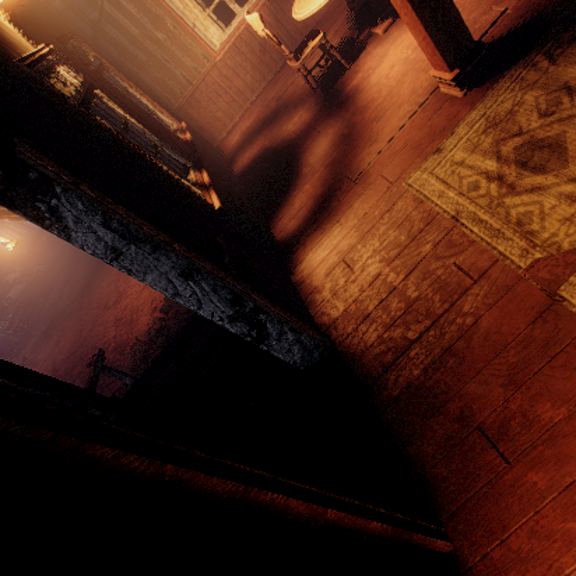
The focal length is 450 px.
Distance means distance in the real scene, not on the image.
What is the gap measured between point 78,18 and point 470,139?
6399mm

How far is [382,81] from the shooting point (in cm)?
502

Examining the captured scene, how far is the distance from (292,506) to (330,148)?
435 centimetres

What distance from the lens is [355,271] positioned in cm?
363

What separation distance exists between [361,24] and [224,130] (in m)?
3.26

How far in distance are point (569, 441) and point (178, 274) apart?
88.9 inches

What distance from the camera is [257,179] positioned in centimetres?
623

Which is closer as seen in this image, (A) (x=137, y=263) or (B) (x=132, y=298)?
(A) (x=137, y=263)

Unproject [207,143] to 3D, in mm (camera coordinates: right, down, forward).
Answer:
(-1297, -2419, 8063)

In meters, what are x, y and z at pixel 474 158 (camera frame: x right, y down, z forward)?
(1.39, -0.95, 3.23)

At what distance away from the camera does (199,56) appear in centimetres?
779

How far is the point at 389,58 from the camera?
5199 millimetres

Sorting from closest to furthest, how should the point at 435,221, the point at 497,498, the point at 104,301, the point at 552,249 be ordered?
the point at 497,498
the point at 552,249
the point at 435,221
the point at 104,301

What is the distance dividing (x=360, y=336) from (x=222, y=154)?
562cm

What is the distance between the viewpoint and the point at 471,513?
6.51ft

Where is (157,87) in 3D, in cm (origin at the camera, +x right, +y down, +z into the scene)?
(-204, -320, 787)

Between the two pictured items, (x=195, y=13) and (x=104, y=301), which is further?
(x=104, y=301)

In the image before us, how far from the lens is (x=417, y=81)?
14.7 feet

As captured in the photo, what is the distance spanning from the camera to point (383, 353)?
2.95 metres

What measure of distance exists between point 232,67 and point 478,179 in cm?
605

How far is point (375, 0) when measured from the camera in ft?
21.1

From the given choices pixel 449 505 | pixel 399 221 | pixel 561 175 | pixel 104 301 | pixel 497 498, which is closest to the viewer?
pixel 497 498

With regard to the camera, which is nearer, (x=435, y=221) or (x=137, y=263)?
(x=137, y=263)
